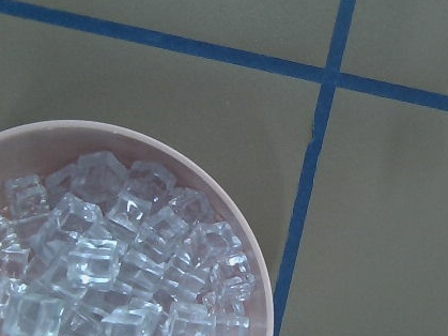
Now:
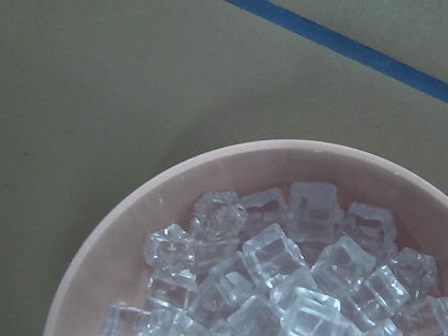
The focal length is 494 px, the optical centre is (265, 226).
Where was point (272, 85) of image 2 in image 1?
[66, 78]
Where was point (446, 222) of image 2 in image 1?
[174, 160]
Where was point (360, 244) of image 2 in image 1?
[141, 194]
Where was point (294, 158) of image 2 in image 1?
[46, 137]
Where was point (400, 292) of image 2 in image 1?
[181, 225]
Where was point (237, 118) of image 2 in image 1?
[45, 112]
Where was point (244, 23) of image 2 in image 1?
[30, 30]
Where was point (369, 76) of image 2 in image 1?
[145, 52]
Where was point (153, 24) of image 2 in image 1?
out of view
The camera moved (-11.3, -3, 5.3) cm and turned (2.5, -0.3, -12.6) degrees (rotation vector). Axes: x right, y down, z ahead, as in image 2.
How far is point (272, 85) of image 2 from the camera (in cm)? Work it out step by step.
Match in image 1: (66, 78)
Lens distortion: small
Corrected for the turn = (66, 78) rotated by (-2.5, 0.3, 12.6) degrees = (106, 63)
Shift in x = 106 − 272 = -166 px
Pixels from centre = 106 − 265 = -159 px
Depth = (focal length × move right − pixels from centre × move ahead) / shift = (494 × (-11.3) − (-159) × 5.3) / (-166) = (-5582.2 − (-842.7)) / (-166) = -4739.5 / (-166) = 28.6 cm
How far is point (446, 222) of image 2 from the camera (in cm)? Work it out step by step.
Match in image 1: (174, 160)
Lens distortion: small
Corrected for the turn = (174, 160) rotated by (-2.5, 0.3, 12.6) degrees = (191, 164)
Shift in x = 191 − 446 = -255 px
Pixels from centre = 191 − 265 = -74 px
Depth = (focal length × move right − pixels from centre × move ahead) / shift = (494 × (-11.3) − (-74) × 5.3) / (-255) = (-5582.2 − (-392.2)) / (-255) = -5190 / (-255) = 20.4 cm
